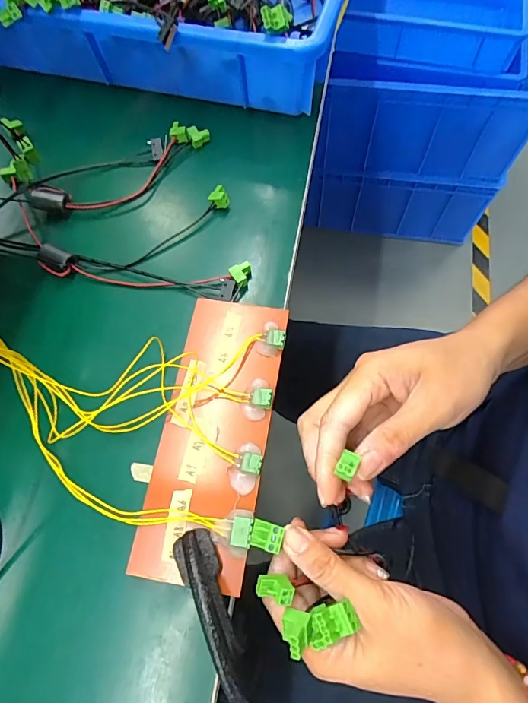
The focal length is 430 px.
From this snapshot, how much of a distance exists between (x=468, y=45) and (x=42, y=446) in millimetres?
944

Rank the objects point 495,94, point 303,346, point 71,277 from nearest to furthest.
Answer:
point 71,277, point 303,346, point 495,94

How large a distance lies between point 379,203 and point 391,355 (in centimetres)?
96.5

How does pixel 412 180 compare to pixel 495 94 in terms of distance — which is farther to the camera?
pixel 412 180

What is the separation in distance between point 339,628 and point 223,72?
0.43 meters

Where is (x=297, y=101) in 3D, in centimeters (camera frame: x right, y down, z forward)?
(3.0, -22.6, 39.5)

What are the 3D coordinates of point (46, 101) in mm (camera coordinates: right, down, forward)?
(-217, -250, 432)

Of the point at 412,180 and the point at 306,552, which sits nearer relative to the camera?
the point at 306,552

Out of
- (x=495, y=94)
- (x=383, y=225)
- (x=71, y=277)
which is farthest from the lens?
(x=383, y=225)

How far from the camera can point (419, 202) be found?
1.10 meters

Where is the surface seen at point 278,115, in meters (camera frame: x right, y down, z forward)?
(0.014, -0.226, 0.418)

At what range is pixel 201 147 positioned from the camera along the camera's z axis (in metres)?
0.41

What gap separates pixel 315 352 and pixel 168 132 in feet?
1.13

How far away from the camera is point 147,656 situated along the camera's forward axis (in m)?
0.26

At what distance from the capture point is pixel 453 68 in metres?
0.82

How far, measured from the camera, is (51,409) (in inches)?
12.19

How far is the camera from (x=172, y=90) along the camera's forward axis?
0.42 m

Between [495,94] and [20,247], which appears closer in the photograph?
[20,247]

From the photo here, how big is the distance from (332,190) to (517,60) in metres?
0.43

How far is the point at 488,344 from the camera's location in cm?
28.1

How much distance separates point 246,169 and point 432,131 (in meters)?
0.69

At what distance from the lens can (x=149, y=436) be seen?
0.31 meters

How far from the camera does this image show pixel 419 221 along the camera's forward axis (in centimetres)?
115.8
